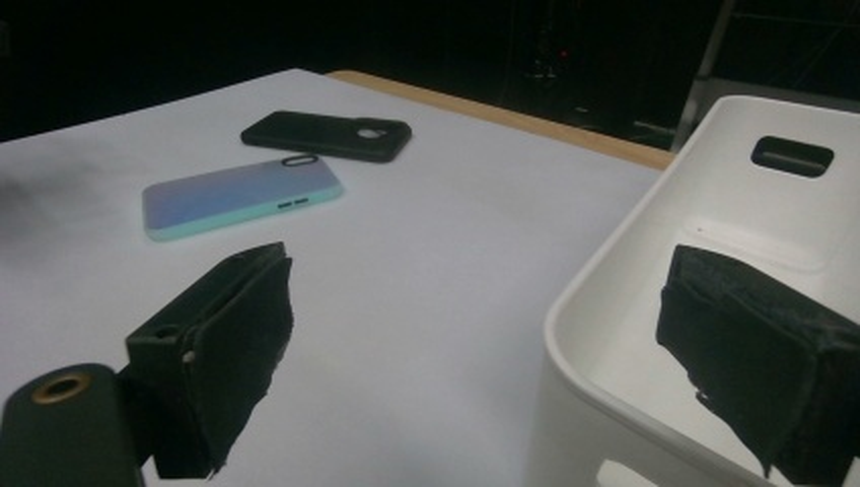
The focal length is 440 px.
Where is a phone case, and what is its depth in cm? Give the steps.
Location: (366, 138)
Edges: (244, 129), (404, 142)
Apparent size = √((404 - 244)² + (142 - 129)²) = 161 px
True size ≈ 16.8 cm
Depth = focal length · true size / apparent size = 440 · 16.8 / 161 = 45.9 cm
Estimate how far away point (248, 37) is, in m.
1.213
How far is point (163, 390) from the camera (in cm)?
6.1
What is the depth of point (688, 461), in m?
0.095
